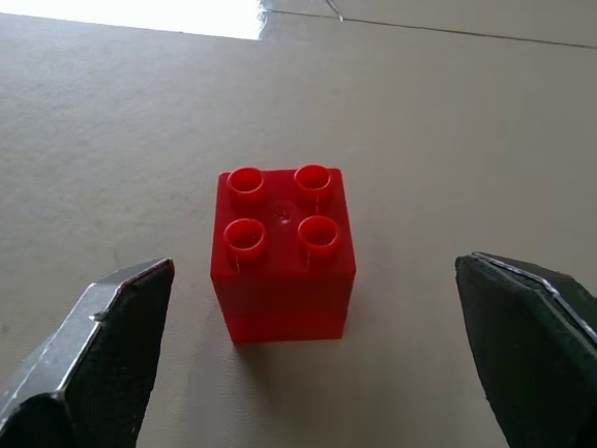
Q: So how far away from us is pixel column 250, row 446 in this picture, in mm? Digits only.
A: 100
Q: Is pixel column 264, row 8 at less than 400 mm from the camera?
A: Yes.
Q: Guess how far pixel column 289, row 265 is from the lens. Report lengths in mm. Digits only.
A: 94
Q: How far is pixel column 250, row 446 from pixel column 264, row 8, in mm? Digits only.
A: 225
Q: distance camera pixel column 366, row 114
Report lengths in mm. Digits only.
A: 176
